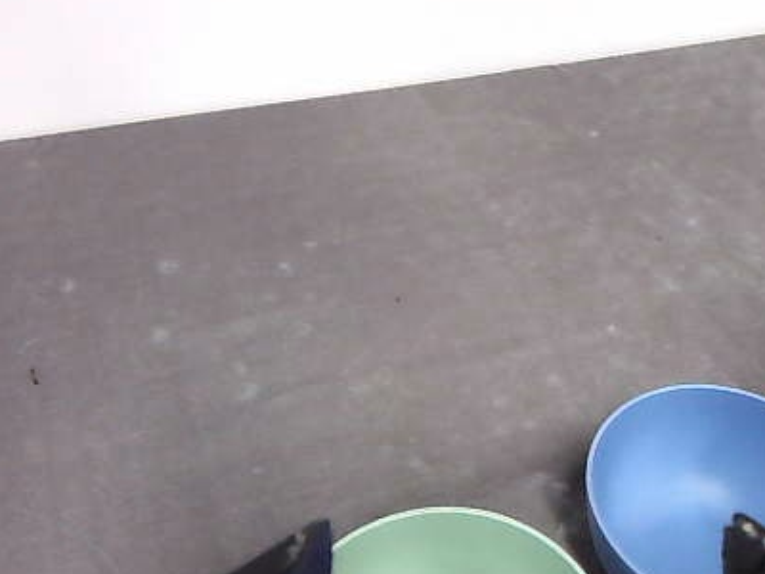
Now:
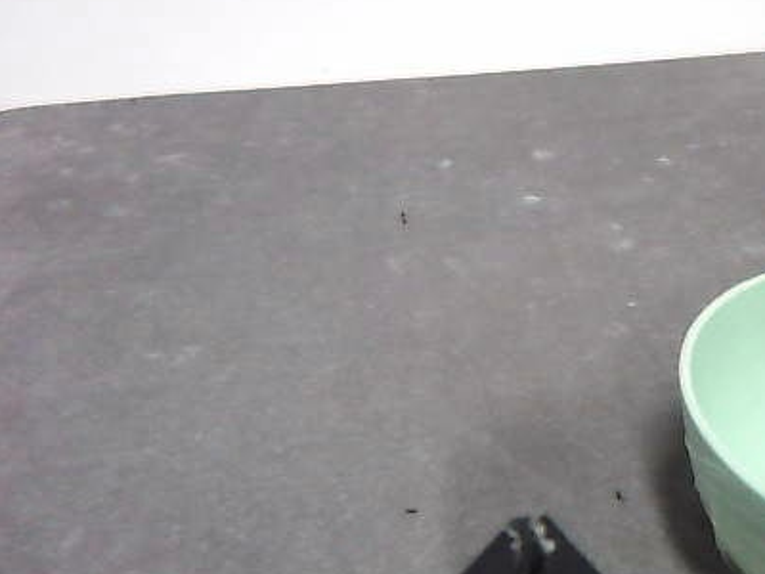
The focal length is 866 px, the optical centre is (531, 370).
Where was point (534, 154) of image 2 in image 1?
[160, 265]
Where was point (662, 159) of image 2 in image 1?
[282, 266]
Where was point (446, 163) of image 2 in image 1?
[69, 286]
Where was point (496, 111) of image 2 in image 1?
[115, 196]
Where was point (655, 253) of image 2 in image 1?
[275, 402]
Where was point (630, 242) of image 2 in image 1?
[253, 388]
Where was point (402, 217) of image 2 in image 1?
[32, 375]
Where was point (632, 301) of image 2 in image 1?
[256, 467]
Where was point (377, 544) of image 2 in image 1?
out of view
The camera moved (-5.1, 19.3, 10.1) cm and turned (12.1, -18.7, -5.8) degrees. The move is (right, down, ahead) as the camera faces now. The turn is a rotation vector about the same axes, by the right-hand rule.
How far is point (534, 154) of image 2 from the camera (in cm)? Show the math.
Match in image 1: (160, 265)
Lens distortion: small
With the camera's turn undone = (160, 265) rotated by (-12.1, 18.7, 5.8) degrees = (467, 431)
Shift in y = 431 - 154 = 277 px
Pixels from centre = 431 - 370 = 61 px
Depth = (focal length * move down - pixels from centre * move ahead) / shift = (866 * 19.3 - 61 * 10.1) / 277 = (16713.8 - 616.1) / 277 = 16097.7 / 277 = 58.1 cm
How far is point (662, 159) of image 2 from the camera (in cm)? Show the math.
Match in image 1: (282, 266)
Lens distortion: small
With the camera's turn undone = (282, 266) rotated by (-12.1, 18.7, 5.8) degrees = (574, 442)
Shift in y = 442 - 159 = 283 px
Pixels from centre = 442 - 370 = 72 px
Depth = (focal length * move down - pixels from centre * move ahead) / shift = (866 * 19.3 - 72 * 10.1) / 283 = (16713.8 - 727.2) / 283 = 15986.6 / 283 = 56.5 cm
